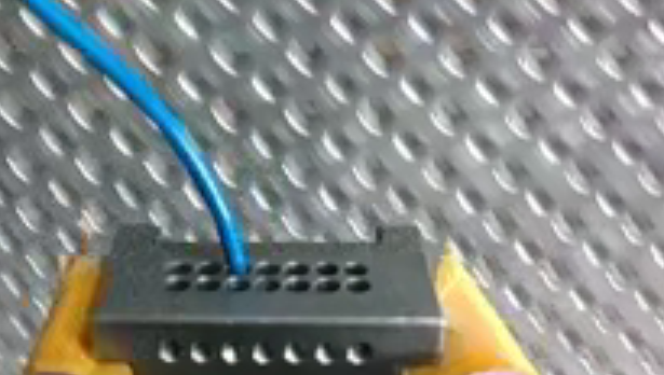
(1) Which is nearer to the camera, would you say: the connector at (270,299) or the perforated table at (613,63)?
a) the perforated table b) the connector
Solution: b
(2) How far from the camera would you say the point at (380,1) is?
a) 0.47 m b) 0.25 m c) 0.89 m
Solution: b
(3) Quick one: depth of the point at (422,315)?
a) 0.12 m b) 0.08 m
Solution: a
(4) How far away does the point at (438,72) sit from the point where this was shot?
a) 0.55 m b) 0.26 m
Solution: b
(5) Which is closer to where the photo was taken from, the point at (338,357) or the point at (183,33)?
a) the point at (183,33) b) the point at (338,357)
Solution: b
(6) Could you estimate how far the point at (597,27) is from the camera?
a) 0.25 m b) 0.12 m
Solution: a
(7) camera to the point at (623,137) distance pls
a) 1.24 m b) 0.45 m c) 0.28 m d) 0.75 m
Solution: c
